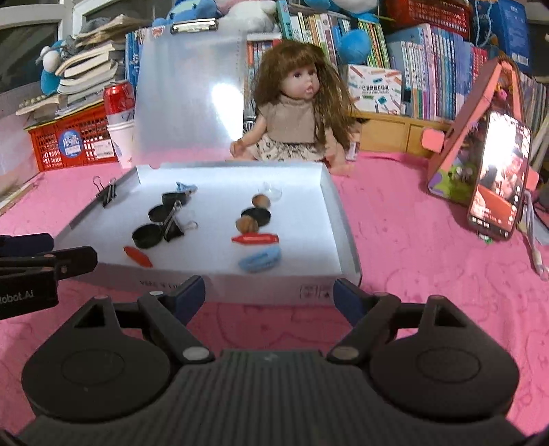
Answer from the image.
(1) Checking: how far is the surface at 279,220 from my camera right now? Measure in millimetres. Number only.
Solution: 287
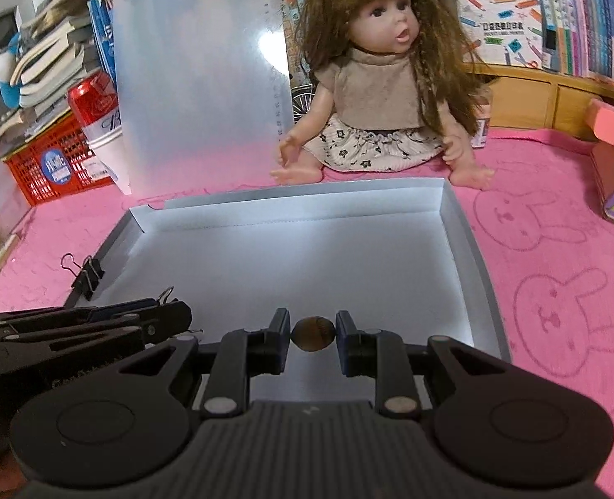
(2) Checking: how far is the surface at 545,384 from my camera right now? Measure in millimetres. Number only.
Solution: 51
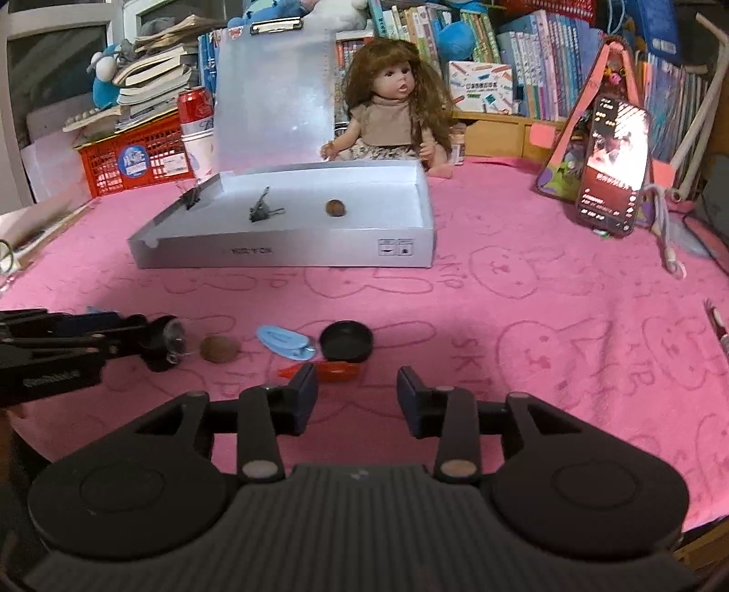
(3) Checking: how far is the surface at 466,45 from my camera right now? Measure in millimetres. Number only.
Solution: 453
